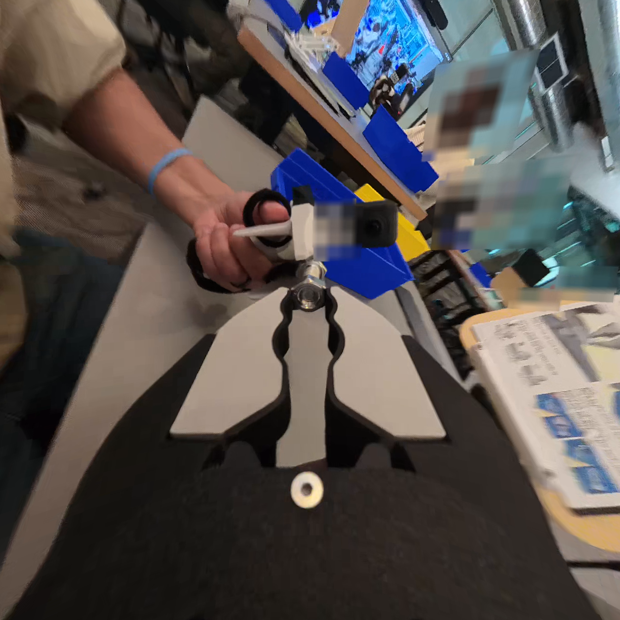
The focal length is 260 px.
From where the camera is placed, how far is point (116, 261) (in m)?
1.031

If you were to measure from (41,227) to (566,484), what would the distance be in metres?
1.495

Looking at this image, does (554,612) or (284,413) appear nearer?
(554,612)

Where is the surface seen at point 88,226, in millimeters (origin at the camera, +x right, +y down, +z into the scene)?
(-875, -329, 1026)

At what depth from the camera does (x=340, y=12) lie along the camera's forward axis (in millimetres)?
1019

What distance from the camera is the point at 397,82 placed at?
77.76 inches

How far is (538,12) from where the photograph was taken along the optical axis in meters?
3.289

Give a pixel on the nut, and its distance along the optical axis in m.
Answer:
(308, 297), 0.126 m

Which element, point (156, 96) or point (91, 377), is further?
point (156, 96)

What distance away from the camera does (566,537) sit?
1541 millimetres

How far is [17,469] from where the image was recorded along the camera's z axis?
0.249 meters

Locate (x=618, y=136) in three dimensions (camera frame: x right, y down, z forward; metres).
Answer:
(3.958, -2.224, 3.333)

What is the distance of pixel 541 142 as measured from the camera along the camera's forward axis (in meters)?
4.956

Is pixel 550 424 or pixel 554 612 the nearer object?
pixel 554 612

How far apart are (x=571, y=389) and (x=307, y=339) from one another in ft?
1.323

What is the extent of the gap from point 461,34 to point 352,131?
4797 mm

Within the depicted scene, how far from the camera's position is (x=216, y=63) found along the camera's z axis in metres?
1.633

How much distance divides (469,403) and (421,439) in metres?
0.019
